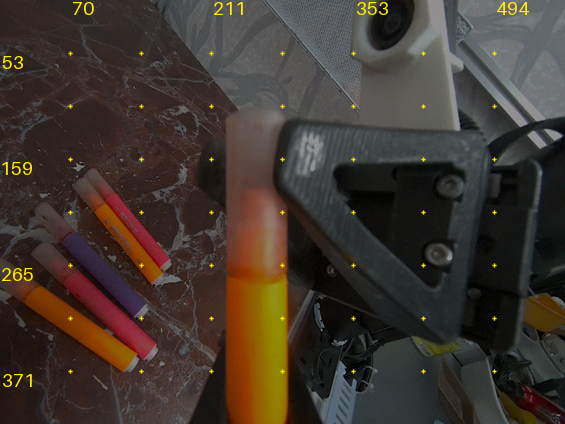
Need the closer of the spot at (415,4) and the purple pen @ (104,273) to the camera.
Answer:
spot at (415,4)
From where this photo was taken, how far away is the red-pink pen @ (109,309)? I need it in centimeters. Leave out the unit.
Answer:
21.3
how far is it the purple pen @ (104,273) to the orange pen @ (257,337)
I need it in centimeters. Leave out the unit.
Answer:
23.3
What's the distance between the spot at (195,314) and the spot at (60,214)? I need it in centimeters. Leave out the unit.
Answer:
16.8
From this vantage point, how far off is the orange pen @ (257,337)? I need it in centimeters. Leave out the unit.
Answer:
5.9
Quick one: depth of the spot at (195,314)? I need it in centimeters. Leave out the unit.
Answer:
27.8
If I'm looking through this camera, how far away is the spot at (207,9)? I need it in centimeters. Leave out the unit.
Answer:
63.3
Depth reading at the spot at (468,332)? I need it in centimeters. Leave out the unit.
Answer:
10.1
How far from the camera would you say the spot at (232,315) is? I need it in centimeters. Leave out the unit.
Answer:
5.9
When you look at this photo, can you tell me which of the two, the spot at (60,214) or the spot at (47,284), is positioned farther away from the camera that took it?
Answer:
spot at (60,214)
